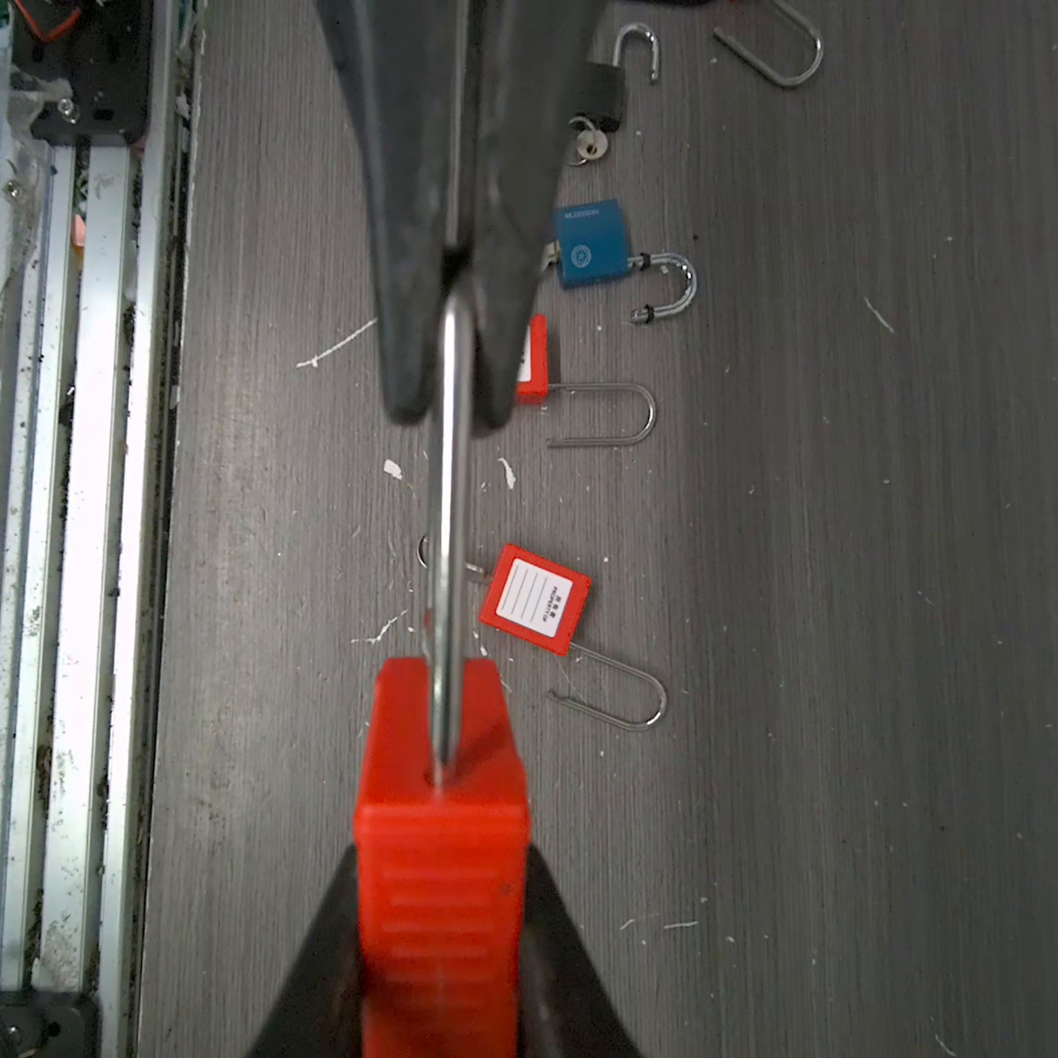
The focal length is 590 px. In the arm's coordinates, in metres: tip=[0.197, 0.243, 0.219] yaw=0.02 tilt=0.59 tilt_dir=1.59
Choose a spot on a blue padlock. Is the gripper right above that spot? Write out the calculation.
Blue padlock: at (592, 236)
Spot straight below the gripper: (436, 872)
Offset right in the image ≈ 0.081 m
Offset up in the image ≈ 0.218 m
Image right, in the arm's axes = (cos(yaw), sin(yaw)) = (cos(0.02), sin(0.02)) = (1.000, 0.020)
Image up, in the arm's axes = (-sin(yaw), cos(yaw)) = (-0.020, 1.000)
Move = offset right × image right + offset up × image up = 0.081 × (1.000, 0.020) + 0.218 × (-0.020, 1.000) = (0.077, 0.220) m
Target = tip + move = (0.197, 0.243) + (0.077, 0.220) = (0.274, 0.463) m
Distance to move = √(0.077² + 0.220²) = 0.233 m
Lined up (within 0.02 m)? 0.233 ≥ 0.02, so no
